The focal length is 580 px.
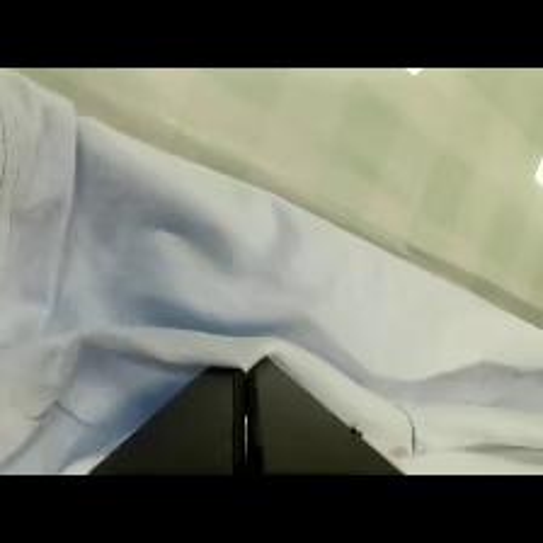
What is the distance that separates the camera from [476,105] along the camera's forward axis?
1.079 feet

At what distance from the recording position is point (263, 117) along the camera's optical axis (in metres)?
0.242

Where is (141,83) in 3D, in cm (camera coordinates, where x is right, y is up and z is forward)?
(-4.0, 7.0, 20.7)

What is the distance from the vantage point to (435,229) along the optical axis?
330mm

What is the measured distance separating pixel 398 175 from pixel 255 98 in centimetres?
10.1

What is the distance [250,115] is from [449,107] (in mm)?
134

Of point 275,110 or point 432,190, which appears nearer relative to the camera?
point 275,110

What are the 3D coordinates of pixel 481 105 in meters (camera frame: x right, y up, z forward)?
(0.130, 0.100, 0.332)

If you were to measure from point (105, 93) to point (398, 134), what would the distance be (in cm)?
15.8

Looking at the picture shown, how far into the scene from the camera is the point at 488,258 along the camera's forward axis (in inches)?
14.63

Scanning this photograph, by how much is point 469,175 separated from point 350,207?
9.7 centimetres

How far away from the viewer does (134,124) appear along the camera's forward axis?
209 millimetres

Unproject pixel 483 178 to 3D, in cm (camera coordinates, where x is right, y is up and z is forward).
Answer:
(13.8, 6.2, 34.9)

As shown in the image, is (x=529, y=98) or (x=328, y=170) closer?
(x=328, y=170)

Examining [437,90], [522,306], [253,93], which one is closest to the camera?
[253,93]

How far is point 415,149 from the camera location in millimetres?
306

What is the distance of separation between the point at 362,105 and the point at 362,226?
0.192ft

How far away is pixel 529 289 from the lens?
0.414 metres

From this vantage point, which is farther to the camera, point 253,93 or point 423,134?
point 423,134

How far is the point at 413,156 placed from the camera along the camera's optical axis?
0.307 meters

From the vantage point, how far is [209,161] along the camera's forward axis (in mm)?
231

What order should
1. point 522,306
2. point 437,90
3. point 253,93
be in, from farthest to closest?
point 522,306 > point 437,90 > point 253,93

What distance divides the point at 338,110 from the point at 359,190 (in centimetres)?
4.2
